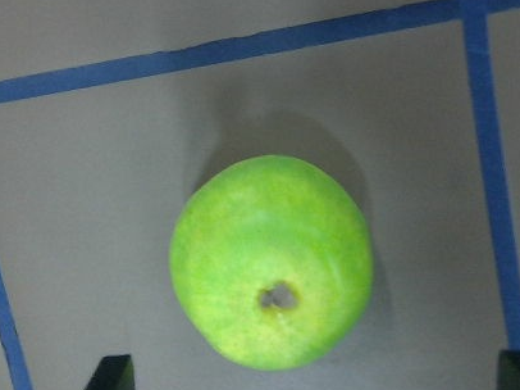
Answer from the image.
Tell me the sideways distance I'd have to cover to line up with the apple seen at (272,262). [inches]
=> Left by 0.4 inches
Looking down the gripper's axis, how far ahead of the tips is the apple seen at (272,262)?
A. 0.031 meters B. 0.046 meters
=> B
